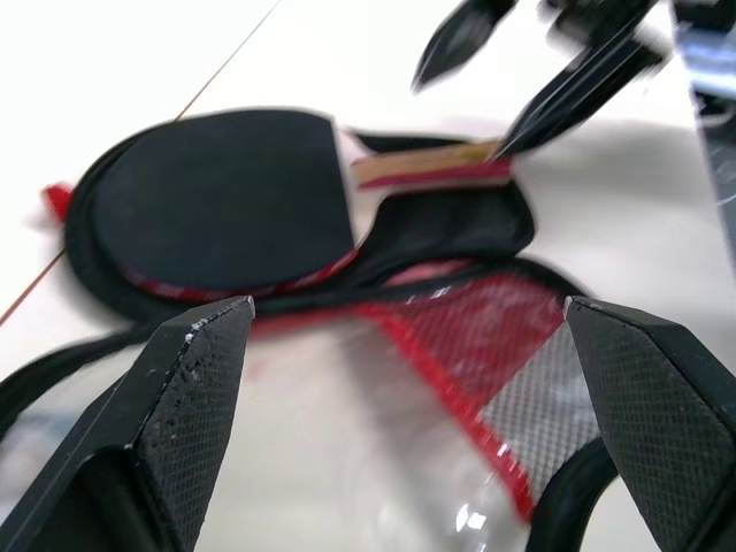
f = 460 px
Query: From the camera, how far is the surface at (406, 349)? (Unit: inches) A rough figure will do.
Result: approx. 8 inches
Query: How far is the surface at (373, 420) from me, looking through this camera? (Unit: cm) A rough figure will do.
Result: approx. 20 centimeters
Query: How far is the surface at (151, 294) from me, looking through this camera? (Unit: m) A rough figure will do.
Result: approx. 0.23 meters
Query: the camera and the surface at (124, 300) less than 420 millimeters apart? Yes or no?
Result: yes
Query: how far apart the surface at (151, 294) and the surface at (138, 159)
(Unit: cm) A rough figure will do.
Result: approx. 10 centimeters
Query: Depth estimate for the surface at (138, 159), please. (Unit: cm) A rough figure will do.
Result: approx. 28 centimeters
